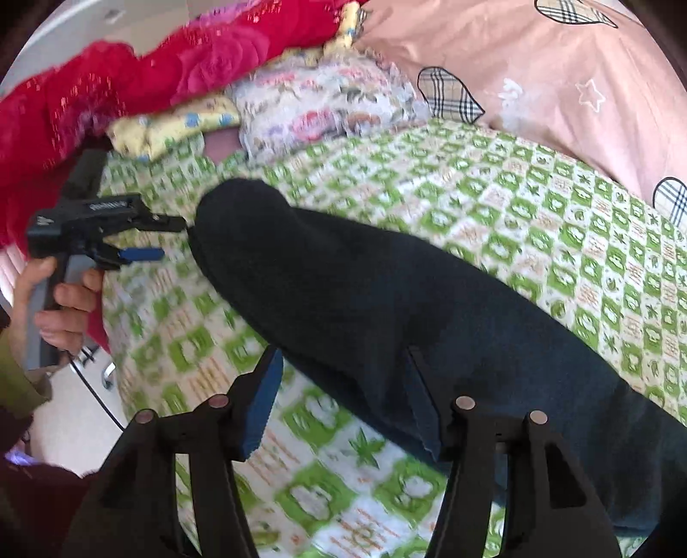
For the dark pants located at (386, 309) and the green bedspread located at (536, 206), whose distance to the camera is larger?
It's the green bedspread.
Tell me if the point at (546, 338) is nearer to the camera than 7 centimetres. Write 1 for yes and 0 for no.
0
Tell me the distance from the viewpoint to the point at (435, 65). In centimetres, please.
38.8 centimetres from the camera.
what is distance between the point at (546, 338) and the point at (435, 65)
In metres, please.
Close to 0.554 metres.
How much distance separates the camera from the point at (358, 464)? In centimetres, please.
I'd estimate 13.6 centimetres.
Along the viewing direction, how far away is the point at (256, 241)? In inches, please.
I'd estimate 9.9 inches.
